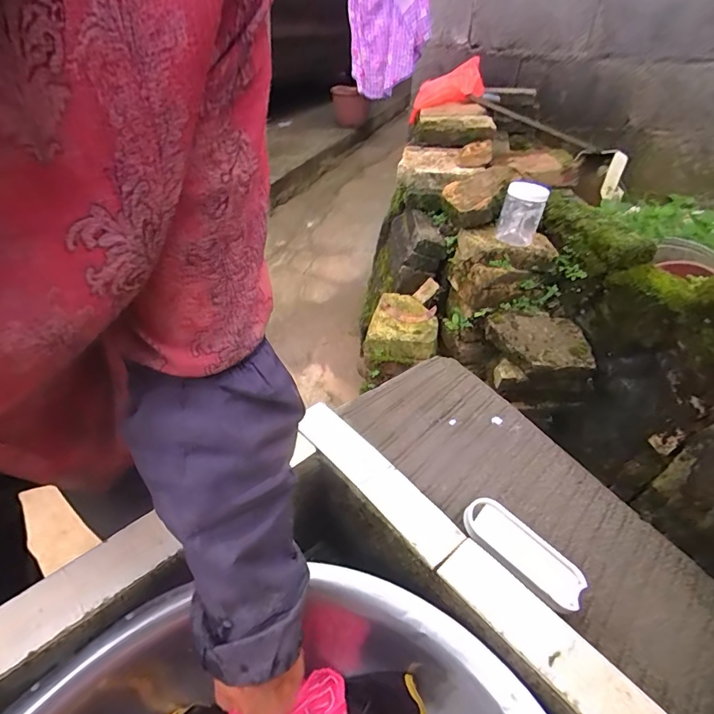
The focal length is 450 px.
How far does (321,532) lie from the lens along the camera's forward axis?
56.0 centimetres

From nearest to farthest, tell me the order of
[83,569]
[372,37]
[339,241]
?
[83,569], [372,37], [339,241]

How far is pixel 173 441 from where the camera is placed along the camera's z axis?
0.281 meters

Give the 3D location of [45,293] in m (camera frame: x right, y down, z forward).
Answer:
(-0.130, -0.027, 0.190)

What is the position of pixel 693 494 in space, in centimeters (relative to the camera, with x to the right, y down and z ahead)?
(72.3, 29.5, 97.5)

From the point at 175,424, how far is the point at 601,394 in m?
1.094

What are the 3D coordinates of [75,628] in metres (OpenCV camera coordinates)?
(-0.233, 0.225, 0.375)

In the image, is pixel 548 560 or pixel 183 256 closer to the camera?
pixel 183 256

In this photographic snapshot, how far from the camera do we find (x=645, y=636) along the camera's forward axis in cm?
51.6

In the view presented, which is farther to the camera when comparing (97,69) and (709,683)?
(709,683)

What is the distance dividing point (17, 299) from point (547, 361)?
3.116 feet

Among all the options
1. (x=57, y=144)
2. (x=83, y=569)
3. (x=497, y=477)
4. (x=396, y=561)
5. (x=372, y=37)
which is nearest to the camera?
(x=57, y=144)

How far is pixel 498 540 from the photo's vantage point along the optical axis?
50.6 cm

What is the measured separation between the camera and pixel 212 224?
226mm

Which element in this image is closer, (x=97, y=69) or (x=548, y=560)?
(x=97, y=69)

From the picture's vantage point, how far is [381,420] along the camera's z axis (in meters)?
0.624

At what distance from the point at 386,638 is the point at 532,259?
86.9 cm

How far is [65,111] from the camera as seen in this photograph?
16.0cm

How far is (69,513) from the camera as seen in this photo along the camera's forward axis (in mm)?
1138

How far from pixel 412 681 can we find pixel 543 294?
89.0 cm

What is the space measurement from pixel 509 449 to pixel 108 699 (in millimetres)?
547

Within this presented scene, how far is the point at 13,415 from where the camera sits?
0.313 m

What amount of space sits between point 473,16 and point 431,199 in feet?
3.463
